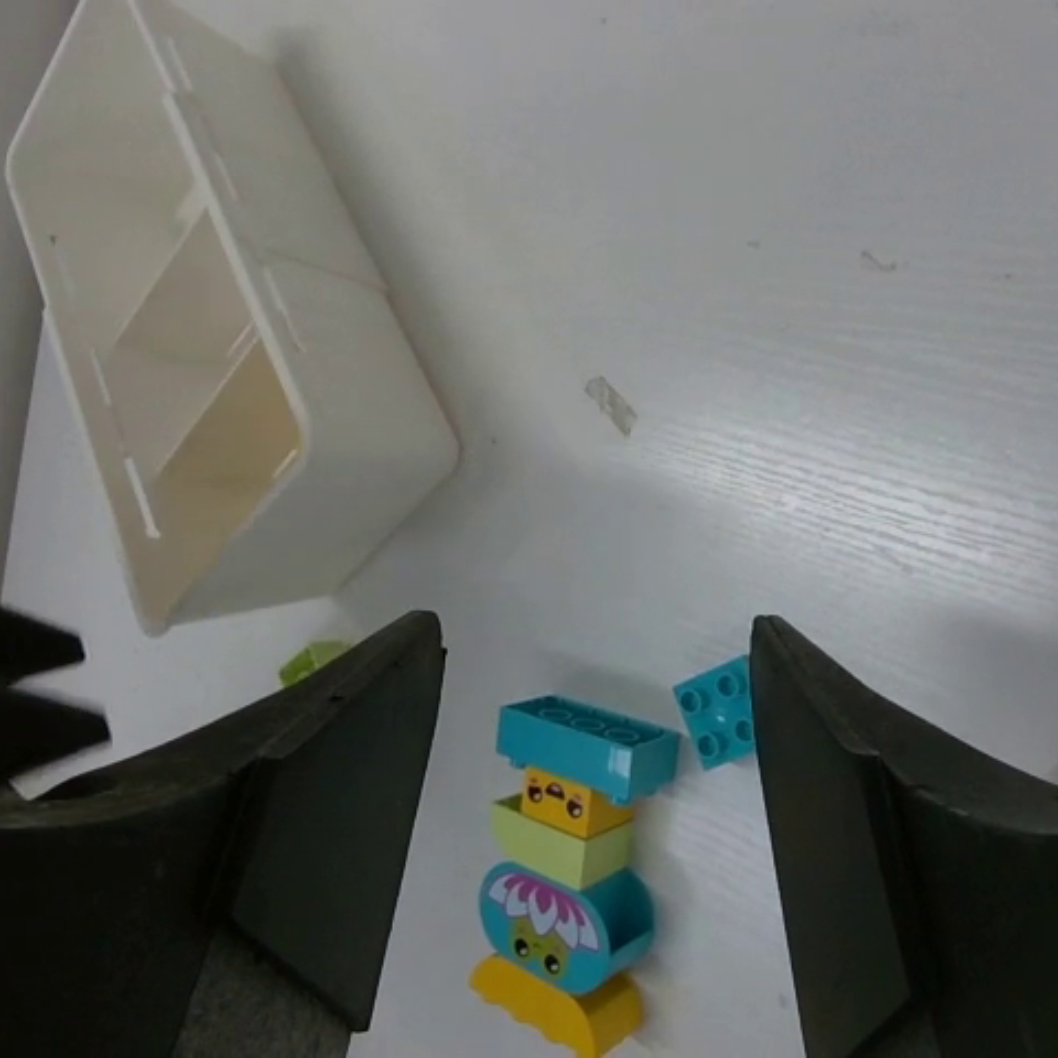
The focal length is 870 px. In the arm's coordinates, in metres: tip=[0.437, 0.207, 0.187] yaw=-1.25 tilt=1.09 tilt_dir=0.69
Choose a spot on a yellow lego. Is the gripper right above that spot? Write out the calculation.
Yellow lego: pixel (569, 805)
Spot straight below the gripper: (900, 623)
Offset right in the image: about -0.114 m
Offset up in the image: about -0.067 m
Image right, in the arm's axes = (cos(yaw), sin(yaw)) = (cos(-1.25), sin(-1.25)) = (0.315, -0.949)
Image up, in the arm's axes = (-sin(yaw), cos(yaw)) = (0.949, 0.315)
Move = offset right * image right + offset up * image up = -0.114 * (0.315, -0.949) + (-0.067) * (0.949, 0.315) = (-0.099, 0.087) m
Target = tip + move = (0.437, 0.207) + (-0.099, 0.087) = (0.338, 0.294) m
Distance to move = sqrt((-0.099)^2 + 0.087^2) = 0.132 m
Lined up (within 0.02 m)? 0.132 >= 0.02, so no
